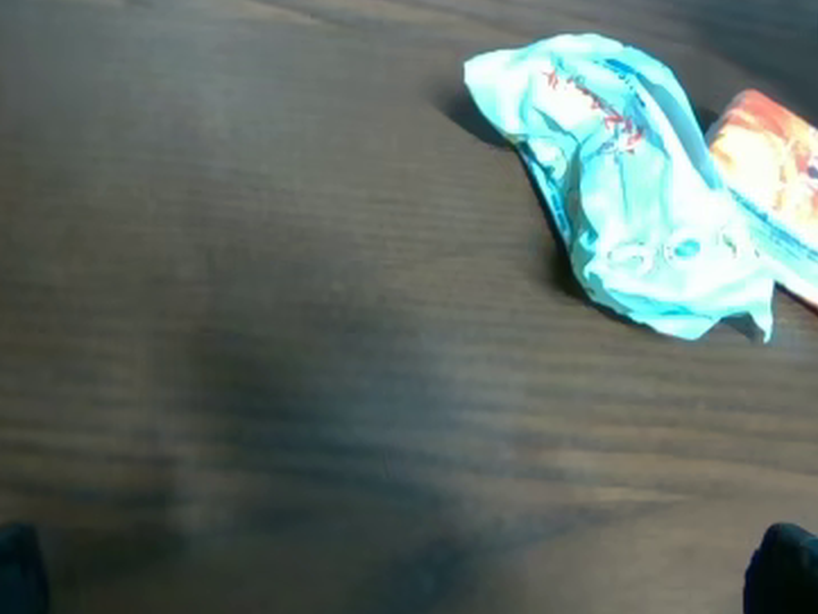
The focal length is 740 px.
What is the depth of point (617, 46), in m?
0.235
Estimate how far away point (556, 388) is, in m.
0.214
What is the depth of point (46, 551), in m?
0.167
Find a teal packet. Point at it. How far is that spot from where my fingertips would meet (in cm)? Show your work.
Where the fingertips would meet: at (380, 567), depth: about 9.5 cm
Teal packet: at (581, 100), depth: about 22.5 cm
Ahead = object depth - fingertip depth = 22.5 - 9.5 = 13.0 cm
Right of the fingertips: about 6.0 cm
Down from the fingertips: about -9.7 cm
Distance = sqrt(ahead^2 + right^2 + down^2) = sqrt(13.0^2 + 6.0^2 + (-9.7)^2) = 17.3 cm
